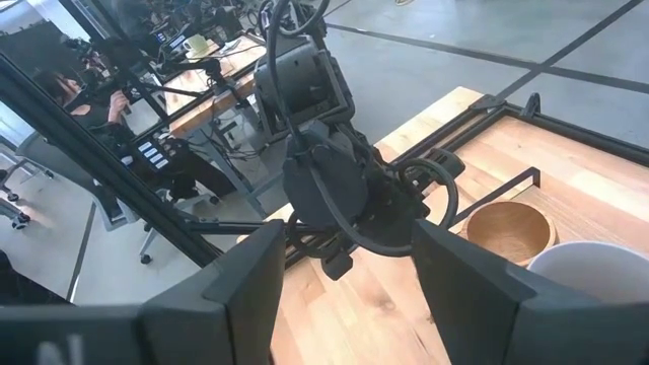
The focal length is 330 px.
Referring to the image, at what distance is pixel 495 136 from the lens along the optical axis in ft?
2.465

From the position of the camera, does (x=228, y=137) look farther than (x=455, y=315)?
Yes

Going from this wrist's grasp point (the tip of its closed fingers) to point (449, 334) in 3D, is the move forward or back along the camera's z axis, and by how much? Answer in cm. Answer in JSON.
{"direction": "back", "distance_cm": 2.4}

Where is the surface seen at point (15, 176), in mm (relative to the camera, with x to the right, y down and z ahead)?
(-4590, -67, 4877)

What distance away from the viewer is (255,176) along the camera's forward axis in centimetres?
235.7

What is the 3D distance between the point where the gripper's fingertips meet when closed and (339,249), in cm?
25.2

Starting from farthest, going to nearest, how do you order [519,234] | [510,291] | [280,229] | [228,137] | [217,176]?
[228,137] → [217,176] → [519,234] → [280,229] → [510,291]

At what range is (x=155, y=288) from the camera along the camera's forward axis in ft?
7.363

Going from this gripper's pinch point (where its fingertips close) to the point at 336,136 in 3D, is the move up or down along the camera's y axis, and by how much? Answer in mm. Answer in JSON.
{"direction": "up", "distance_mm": 59}

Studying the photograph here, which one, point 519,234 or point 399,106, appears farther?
point 399,106

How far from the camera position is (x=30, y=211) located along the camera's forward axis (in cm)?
447.2

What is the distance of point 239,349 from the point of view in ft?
0.212

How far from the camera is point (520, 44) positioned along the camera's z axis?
2.584 meters

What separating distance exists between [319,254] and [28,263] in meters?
4.313

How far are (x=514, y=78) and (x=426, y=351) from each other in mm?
2359

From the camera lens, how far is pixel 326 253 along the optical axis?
1.187 ft

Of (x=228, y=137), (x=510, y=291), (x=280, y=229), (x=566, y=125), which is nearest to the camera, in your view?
(x=510, y=291)

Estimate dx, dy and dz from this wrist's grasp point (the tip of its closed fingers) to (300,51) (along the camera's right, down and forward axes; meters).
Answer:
(-0.033, -0.138, 0.196)

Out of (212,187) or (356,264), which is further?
(212,187)

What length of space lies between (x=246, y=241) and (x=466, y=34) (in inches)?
138.24

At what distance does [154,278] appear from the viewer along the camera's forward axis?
7.655ft

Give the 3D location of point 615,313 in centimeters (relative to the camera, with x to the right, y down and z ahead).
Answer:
(3.6, 1.7, 4.1)

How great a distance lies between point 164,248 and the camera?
8.317 feet

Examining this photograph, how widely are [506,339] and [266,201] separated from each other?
7.435 feet

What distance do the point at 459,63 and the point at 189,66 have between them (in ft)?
6.881

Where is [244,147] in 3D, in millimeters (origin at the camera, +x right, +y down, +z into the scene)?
(-717, -303, 2957)

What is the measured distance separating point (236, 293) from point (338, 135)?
24.8 cm
